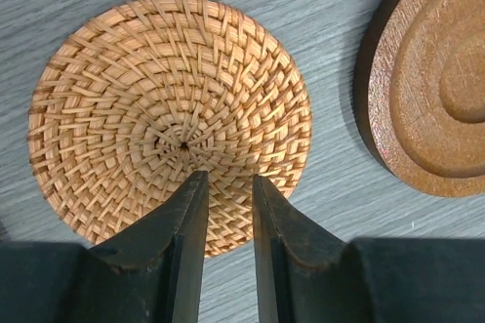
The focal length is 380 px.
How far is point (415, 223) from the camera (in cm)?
18.7
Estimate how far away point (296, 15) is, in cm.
14.3
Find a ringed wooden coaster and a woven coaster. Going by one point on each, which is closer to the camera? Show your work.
Ringed wooden coaster: at (467, 65), depth: about 15.9 cm
Woven coaster: at (171, 96), depth: about 13.7 cm
Comparison: 13.7 < 15.9
Closer to the camera: woven coaster
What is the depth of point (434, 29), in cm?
14.6
